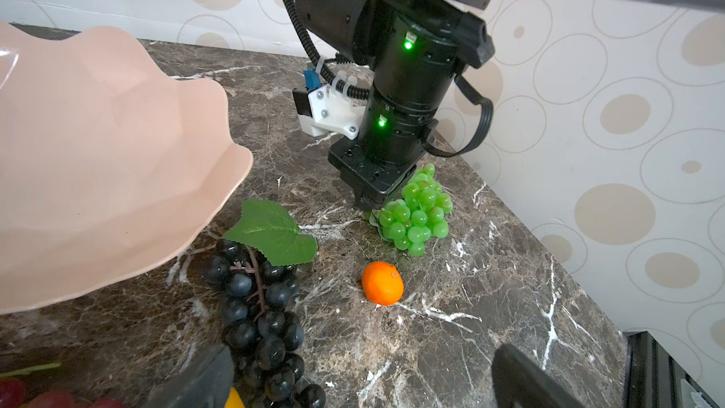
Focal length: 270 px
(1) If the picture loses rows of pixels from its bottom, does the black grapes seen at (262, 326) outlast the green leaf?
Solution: No
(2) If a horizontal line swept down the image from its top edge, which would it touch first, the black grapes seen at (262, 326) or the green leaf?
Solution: The green leaf
